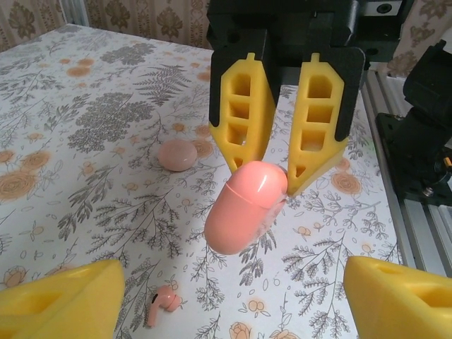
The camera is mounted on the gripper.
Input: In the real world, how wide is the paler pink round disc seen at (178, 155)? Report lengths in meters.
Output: 0.049
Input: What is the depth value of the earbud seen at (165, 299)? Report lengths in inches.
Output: 8.8
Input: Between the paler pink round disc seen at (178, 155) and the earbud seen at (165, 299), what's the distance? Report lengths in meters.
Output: 0.172
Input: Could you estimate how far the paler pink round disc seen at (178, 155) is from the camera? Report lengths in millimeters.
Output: 342
